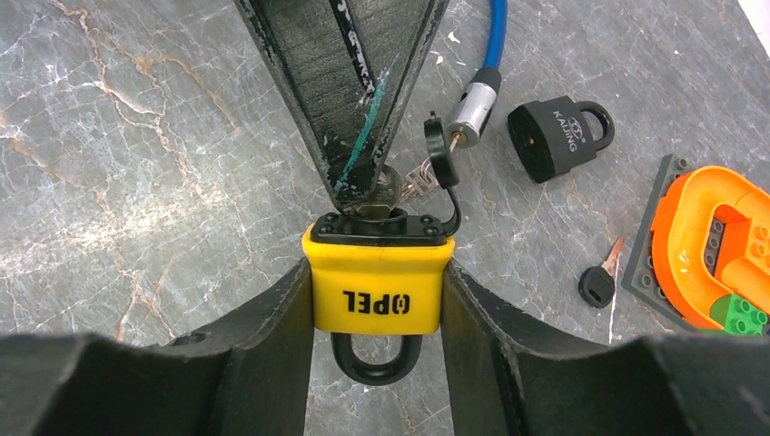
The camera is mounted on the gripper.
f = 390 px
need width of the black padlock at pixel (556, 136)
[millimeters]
About 51 millimeters
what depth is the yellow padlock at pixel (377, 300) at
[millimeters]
About 127 millimeters
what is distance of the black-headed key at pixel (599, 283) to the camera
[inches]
About 11.1 inches
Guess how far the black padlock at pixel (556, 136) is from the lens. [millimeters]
About 271 millimeters
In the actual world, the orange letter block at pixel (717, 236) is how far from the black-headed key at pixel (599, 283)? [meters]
About 0.124 meters
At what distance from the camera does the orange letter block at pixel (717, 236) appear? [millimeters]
About 315 millimeters
